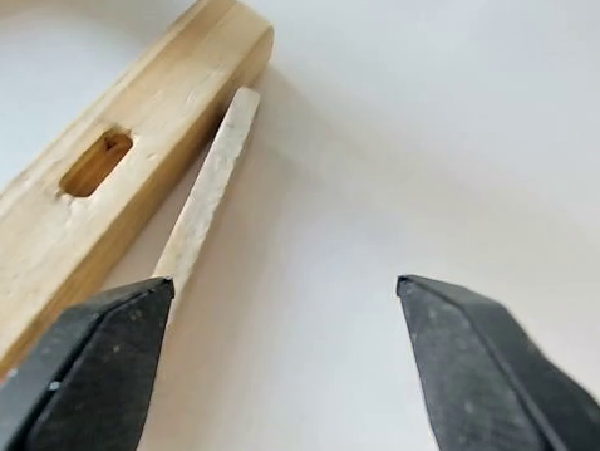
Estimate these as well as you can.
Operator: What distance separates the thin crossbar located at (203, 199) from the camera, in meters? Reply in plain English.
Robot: The thin crossbar located at (203, 199) has a depth from the camera of 0.13m.
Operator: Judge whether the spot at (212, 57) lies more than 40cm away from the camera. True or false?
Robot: false
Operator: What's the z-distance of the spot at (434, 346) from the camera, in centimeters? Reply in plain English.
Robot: Looking through the camera, the spot at (434, 346) is about 8cm away.
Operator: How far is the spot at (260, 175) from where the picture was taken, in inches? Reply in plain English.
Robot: The spot at (260, 175) appears at a camera distance of 7in.
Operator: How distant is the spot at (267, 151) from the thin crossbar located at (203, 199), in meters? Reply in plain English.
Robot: The distance of the thin crossbar located at (203, 199) from the spot at (267, 151) is about 0.05m.
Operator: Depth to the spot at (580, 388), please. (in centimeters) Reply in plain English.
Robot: The distance between the lens and the spot at (580, 388) is 5cm.
